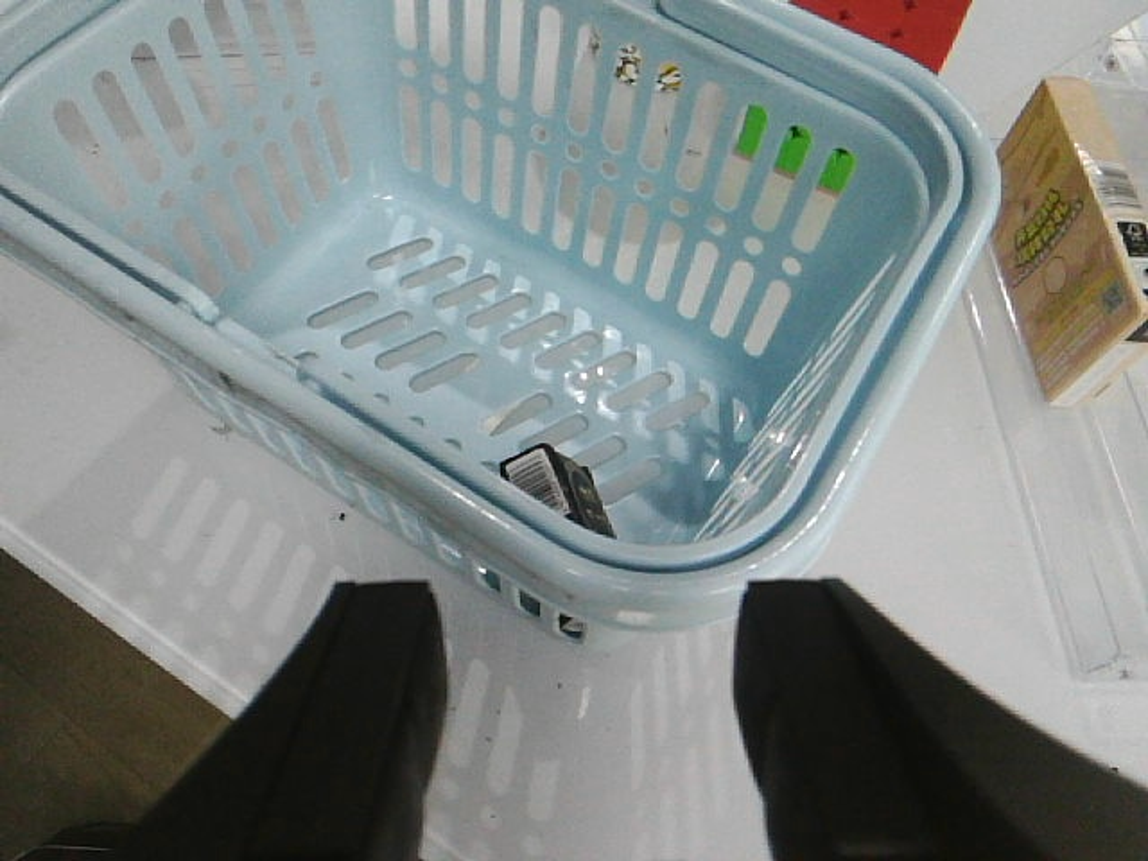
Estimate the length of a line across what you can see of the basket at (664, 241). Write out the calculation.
Real size: about 23.7 cm
Opposite edges: (117, 321), (942, 321)
Apparent size = 942 - 117 = 825 px
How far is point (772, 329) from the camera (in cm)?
42.0
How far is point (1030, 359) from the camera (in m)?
0.480
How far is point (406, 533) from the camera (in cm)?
40.1
